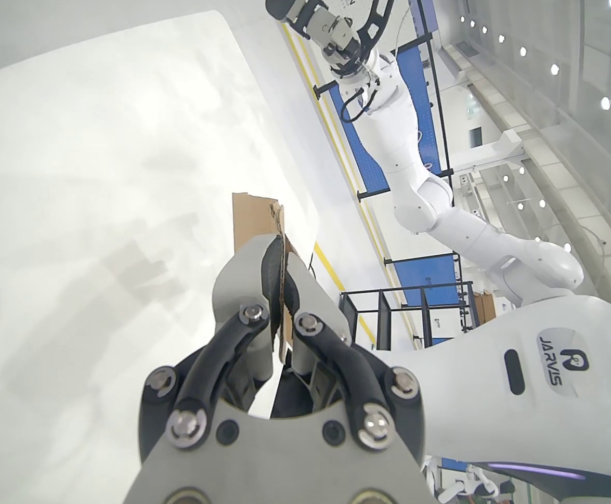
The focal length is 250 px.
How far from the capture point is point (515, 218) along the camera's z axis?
4.86 m

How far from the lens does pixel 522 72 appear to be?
14.746 feet

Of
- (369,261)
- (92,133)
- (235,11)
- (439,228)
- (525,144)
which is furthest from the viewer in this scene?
(525,144)

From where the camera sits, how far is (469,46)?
17.154ft

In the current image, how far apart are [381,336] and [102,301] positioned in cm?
207.5

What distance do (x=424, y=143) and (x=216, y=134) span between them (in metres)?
2.95

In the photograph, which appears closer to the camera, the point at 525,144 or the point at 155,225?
the point at 155,225

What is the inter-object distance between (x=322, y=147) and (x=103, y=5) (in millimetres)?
2131

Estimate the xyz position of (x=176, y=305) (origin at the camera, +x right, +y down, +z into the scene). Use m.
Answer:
(-0.172, 0.072, 0.317)

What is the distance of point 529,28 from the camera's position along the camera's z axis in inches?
151.59

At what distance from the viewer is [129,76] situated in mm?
298

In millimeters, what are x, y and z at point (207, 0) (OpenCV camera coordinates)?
(-587, -1530, 1390)

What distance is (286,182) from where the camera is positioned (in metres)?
0.65

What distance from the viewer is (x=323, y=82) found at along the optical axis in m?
2.74

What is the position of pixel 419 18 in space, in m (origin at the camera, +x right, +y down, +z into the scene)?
(0.984, -2.001, 2.102)

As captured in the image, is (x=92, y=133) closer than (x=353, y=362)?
No

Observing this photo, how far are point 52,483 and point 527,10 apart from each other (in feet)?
21.39

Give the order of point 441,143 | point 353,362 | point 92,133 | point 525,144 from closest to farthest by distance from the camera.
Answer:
point 353,362 → point 92,133 → point 441,143 → point 525,144

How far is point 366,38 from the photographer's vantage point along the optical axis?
389 mm

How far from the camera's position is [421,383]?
1.620 feet

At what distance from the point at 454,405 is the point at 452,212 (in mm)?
387

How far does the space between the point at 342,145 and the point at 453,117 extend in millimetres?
3447

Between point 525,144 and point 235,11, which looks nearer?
point 235,11
